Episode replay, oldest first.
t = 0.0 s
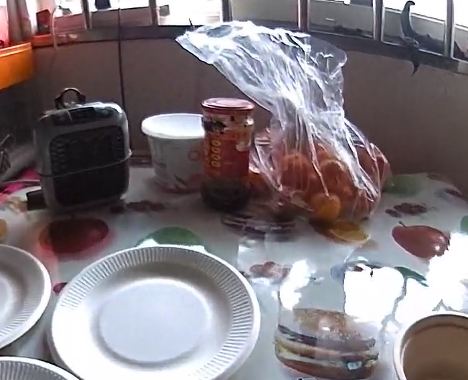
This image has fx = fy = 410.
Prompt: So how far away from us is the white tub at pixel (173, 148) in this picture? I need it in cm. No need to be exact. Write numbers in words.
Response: Fifty-five centimetres.

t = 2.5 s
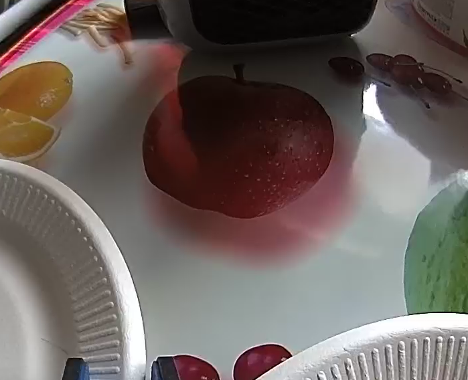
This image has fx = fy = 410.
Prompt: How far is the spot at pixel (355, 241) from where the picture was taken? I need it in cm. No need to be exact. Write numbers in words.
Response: Fifteen centimetres.

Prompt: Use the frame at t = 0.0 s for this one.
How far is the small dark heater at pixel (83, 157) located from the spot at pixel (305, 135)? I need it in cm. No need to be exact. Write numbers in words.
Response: Twenty-eight centimetres.

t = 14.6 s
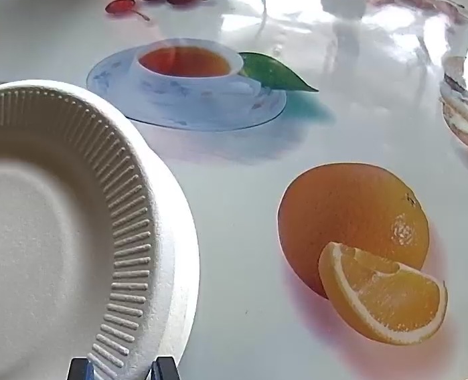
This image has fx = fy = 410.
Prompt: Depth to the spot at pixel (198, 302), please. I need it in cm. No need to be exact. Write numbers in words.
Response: Fifteen centimetres.

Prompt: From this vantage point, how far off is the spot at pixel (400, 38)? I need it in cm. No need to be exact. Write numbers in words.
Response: Twenty-two centimetres.

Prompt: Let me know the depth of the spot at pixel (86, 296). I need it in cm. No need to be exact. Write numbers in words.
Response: Thirteen centimetres.

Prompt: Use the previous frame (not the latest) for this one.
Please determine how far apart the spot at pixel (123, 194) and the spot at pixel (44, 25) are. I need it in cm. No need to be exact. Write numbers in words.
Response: Eighteen centimetres.

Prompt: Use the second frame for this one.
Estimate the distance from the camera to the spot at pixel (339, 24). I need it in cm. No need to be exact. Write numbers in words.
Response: Twenty centimetres.

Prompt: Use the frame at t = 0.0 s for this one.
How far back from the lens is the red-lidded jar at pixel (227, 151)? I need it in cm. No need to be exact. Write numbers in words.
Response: Fifty-one centimetres.

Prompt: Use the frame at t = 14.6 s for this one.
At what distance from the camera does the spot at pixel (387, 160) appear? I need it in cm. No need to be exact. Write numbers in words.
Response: Eighteen centimetres.

